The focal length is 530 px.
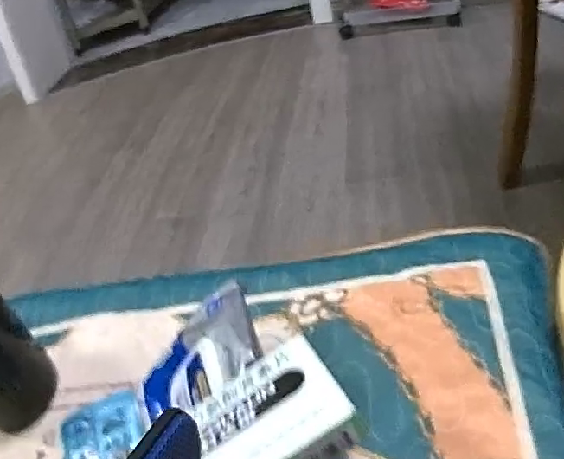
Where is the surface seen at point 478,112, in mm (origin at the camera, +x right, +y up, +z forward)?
(387, 242, 1002)

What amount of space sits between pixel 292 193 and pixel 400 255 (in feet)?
1.777

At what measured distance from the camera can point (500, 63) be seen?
1.155 meters

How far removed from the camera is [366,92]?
46.19 inches

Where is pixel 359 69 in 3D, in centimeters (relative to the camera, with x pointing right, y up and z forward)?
(18.0, 39.8, 127.9)

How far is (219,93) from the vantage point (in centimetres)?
138.6

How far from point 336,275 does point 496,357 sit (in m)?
0.141

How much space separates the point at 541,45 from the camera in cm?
119.9

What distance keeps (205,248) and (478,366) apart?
626 millimetres

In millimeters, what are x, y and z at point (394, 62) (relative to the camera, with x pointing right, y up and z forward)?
(267, 422, 1277)

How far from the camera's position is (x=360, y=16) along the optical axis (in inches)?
56.12

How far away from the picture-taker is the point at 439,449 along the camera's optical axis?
276 millimetres

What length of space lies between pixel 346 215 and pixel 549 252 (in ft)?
1.059

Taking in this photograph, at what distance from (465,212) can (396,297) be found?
0.459 meters

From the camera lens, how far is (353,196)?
88.2 centimetres

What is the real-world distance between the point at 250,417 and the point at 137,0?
209.9 cm

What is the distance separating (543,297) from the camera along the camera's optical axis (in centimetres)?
34.4

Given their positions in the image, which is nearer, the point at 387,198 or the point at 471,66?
the point at 387,198

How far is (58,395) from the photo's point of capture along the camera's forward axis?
0.394m

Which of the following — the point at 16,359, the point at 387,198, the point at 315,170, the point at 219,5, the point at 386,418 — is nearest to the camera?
the point at 386,418

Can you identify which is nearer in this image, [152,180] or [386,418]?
[386,418]

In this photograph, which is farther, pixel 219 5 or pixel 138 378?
pixel 219 5

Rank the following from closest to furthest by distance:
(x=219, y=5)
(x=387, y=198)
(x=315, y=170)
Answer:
1. (x=387, y=198)
2. (x=315, y=170)
3. (x=219, y=5)
